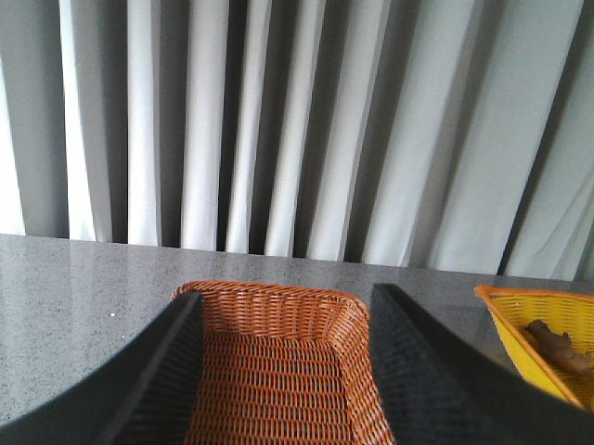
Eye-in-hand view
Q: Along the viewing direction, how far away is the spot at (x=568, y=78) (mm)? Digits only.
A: 694
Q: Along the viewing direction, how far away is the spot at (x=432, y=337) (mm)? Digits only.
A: 88
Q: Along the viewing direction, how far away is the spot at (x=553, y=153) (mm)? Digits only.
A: 739
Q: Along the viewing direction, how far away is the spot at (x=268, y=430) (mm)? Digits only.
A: 447
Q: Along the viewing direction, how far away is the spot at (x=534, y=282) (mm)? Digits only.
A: 829
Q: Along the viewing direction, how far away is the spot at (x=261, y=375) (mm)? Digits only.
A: 513
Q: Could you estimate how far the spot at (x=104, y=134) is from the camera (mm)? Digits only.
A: 720
